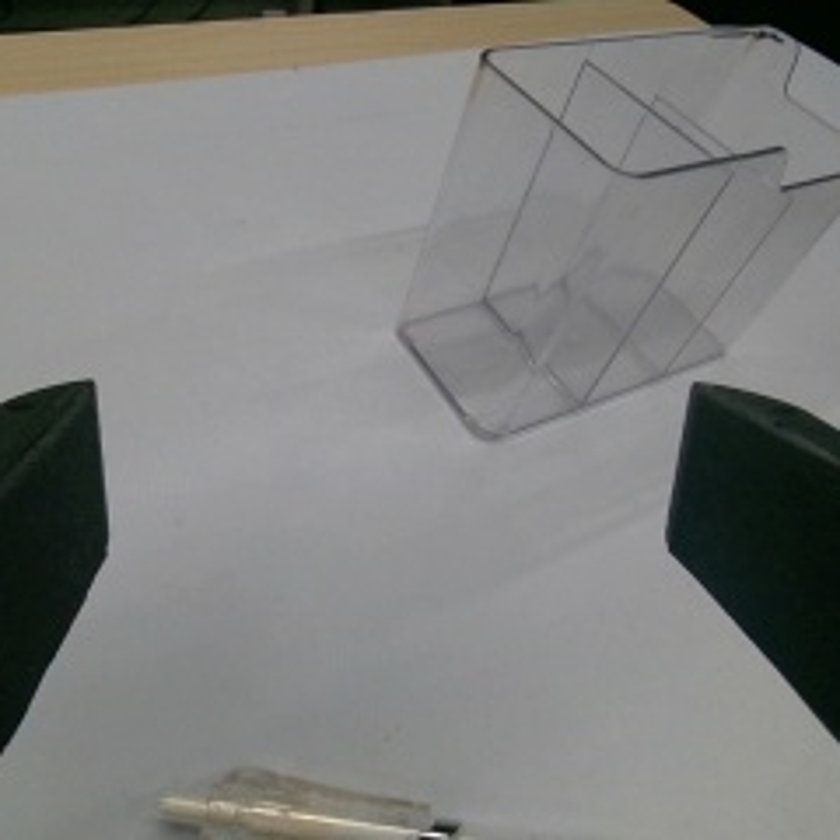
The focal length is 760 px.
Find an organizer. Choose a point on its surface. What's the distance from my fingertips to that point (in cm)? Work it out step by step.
Where the fingertips would meet: at (405, 470), depth ≈ 11.4 cm
Organizer: at (652, 183), depth ≈ 17.8 cm
Forward = object depth - fingertip depth = 17.8 - 11.4 = 6.4 cm
Right of the fingertips ≈ 6.4 cm
Down from the fingertips ≈ -6.3 cm
Distance = √(forward² + right² + down²) = √(6.4² + 6.4² + (-6.3)²) = 11.0 cm
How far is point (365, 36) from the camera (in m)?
0.472
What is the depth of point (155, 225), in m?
0.293
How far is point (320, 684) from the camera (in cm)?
19.2
